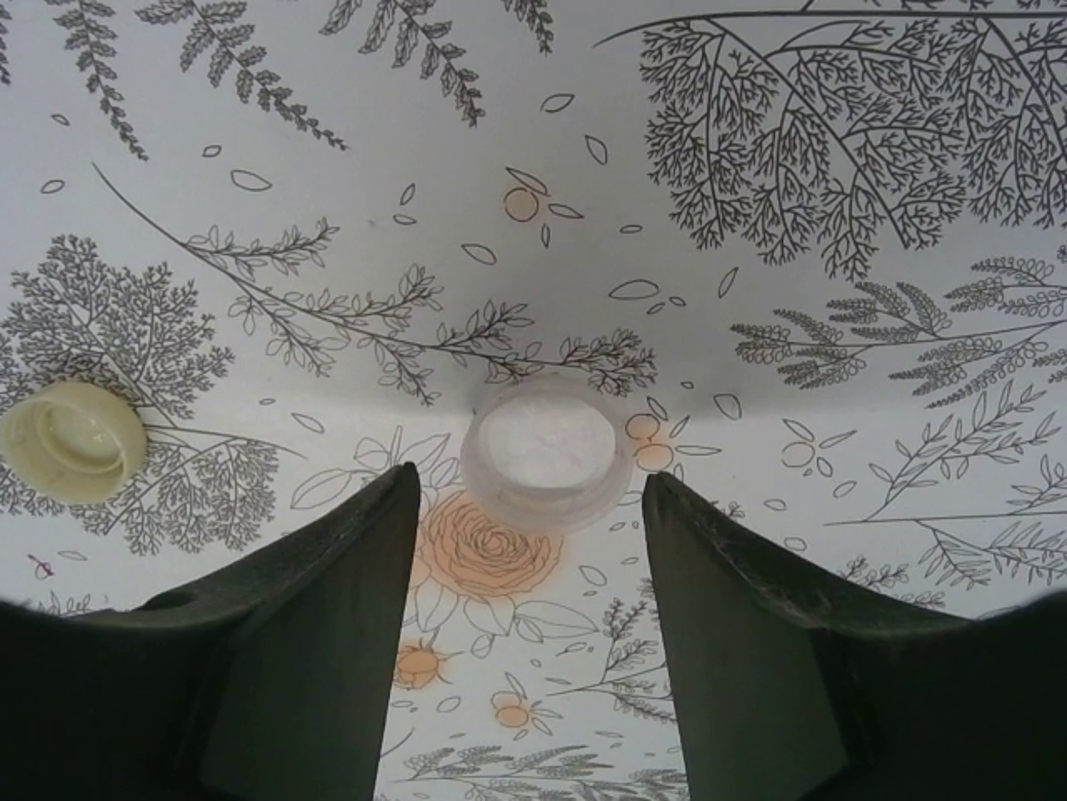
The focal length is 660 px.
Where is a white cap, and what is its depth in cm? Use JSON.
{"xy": [549, 453], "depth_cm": 17.0}
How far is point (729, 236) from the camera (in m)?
0.144
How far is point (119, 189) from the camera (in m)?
0.142
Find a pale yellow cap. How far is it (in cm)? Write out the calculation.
Position in the image: (75, 441)
Opposite edges: (21, 481), (127, 405)
Span in pixels = √((127 − 21)² + (481 − 405)²) = 130 px
Physical span ≈ 3.2 cm
Distance = focal length × physical span / span in pixels = 660 × 3.2 / 130 = 16.2 cm
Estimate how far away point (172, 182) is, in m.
0.141
